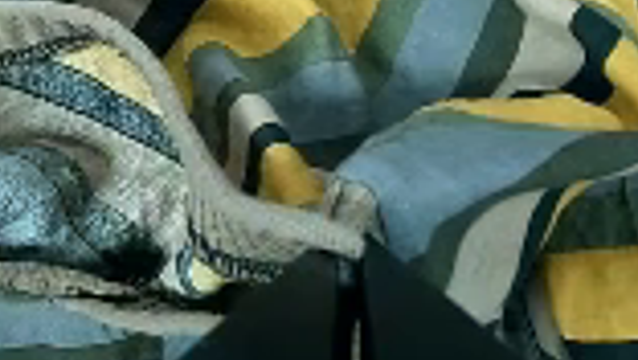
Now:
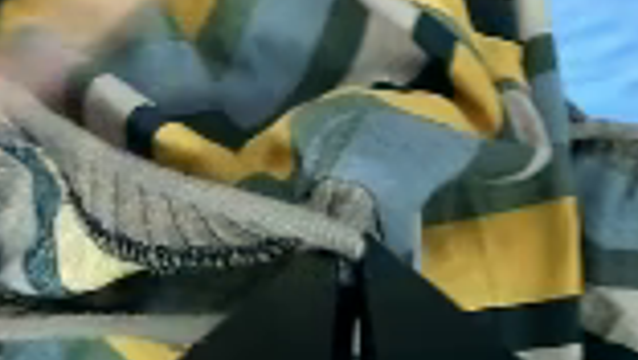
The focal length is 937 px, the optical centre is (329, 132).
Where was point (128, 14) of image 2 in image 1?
[300, 24]
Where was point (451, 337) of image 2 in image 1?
on the gripper
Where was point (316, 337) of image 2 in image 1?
on the gripper
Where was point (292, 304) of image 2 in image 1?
on the gripper
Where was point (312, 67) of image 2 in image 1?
[479, 84]
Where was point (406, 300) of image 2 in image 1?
on the gripper
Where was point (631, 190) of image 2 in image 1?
out of view
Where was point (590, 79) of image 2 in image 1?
out of view
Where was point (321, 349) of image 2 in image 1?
on the gripper
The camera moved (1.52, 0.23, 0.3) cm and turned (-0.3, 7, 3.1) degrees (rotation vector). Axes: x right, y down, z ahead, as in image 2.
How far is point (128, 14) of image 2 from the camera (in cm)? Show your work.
Same point in image 1: (300, 24)
Lens distortion: small
Corrected for the turn = (300, 24) rotated by (0.3, -7, -3.1) degrees = (178, 23)
Parallax in x = 178 - 128 = 50 px
Pixels from centre = 178 - 329 = -151 px
Depth = (focal length * move right - pixels from centre * move ahead) / parallax = (937 * 1.52 - (-151) * 0.3) / 50 = (1424.24 - (-45.3)) / 50 = 1469.54 / 50 = 29.4 cm
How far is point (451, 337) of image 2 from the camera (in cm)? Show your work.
Same point in image 1: it moves with the camera, so can't triangulate
Depth ~ 11.9 cm
